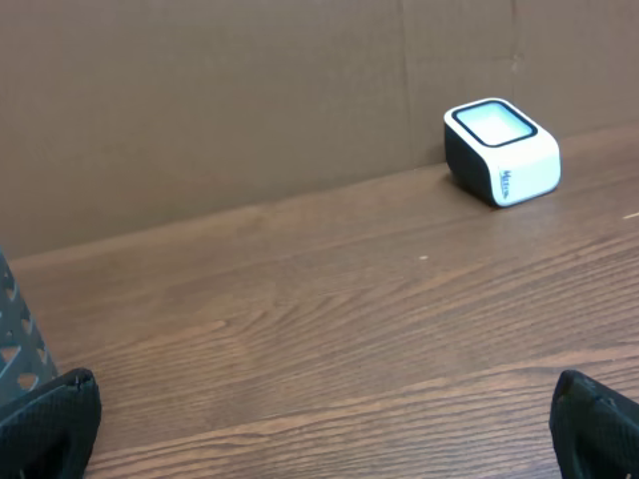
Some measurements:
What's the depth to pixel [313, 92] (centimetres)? Pixel [313, 92] sits about 57 centimetres away.
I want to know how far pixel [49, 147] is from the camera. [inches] The camera is 23 inches from pixel [49, 147].
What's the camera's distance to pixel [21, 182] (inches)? Maybe 24 inches.
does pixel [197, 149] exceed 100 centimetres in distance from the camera No.
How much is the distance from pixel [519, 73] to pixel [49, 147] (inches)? 25 inches
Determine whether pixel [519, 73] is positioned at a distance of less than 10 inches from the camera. No.
